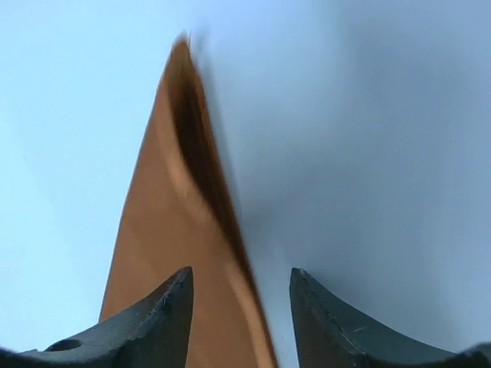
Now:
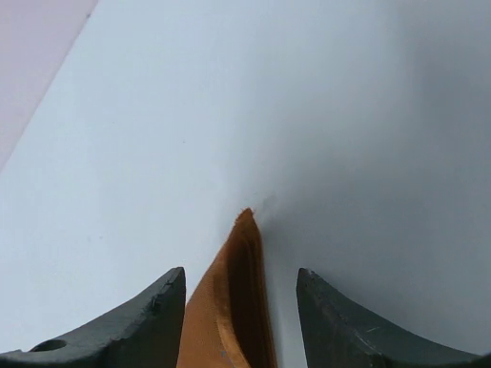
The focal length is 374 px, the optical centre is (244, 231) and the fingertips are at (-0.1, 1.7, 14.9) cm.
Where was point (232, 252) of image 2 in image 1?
[173, 92]
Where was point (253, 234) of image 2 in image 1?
[192, 75]
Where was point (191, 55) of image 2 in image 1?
out of view
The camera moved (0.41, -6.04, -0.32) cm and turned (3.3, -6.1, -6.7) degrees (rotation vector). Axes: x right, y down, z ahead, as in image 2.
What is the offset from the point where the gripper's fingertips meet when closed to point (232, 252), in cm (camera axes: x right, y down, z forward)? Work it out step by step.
Match in image 1: (173, 92)
Lens distortion: small
Corrected for the turn = (173, 92) rotated by (-3.3, 6.1, 6.7) degrees = (229, 113)
Shift in y = 113 - 252 = -139 px
Pixels from centre = 113 - 231 = -118 px
Depth = (focal length · move down - pixels from centre · move ahead) / shift = (374 · (-6.04) - (-118) · (-0.32)) / (-139) = (-2258.96 - 37.76) / (-139) = -2296.72 / (-139) = 16.5 cm
Right of the camera = (x - centre x) · depth / focal length = (232 - 244) · 16.5 / 374 = -0.5 cm
Down from the camera = (y - centre y) · depth / focal length = (252 - 231) · 16.5 / 374 = 0.9 cm
Offset = (right, down, depth) - fingertips = (-0.5, 0.9, 16.5) - (-0.1, 1.7, 14.9) = (-0.4, -0.8, 1.6) cm
Between the fingers? no
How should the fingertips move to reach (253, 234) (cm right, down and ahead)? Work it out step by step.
Match in image 1: (192, 75)
Lens distortion: small
Corrected for the turn = (192, 75) rotated by (-3.3, 6.1, 6.7) degrees = (249, 98)
Shift in y = 98 - 234 = -136 px
Pixels from centre = 98 - 231 = -133 px
Depth = (focal length · move down - pixels from centre · move ahead) / shift = (374 · (-6.04) - (-133) · (-0.32)) / (-136) = (-2258.96 - 42.56) / (-136) = -2301.52 / (-136) = 16.9 cm
Right of the camera = (x - centre x) · depth / focal length = (253 - 244) · 16.9 / 374 = 0.4 cm
Down from the camera = (y - centre y) · depth / focal length = (234 - 231) · 16.9 / 374 = 0.1 cm
Offset = (right, down, depth) - fingertips = (0.4, 0.1, 16.9) - (-0.1, 1.7, 14.9) = (0.5, -1.6, 2.0) cm
Between the fingers? no
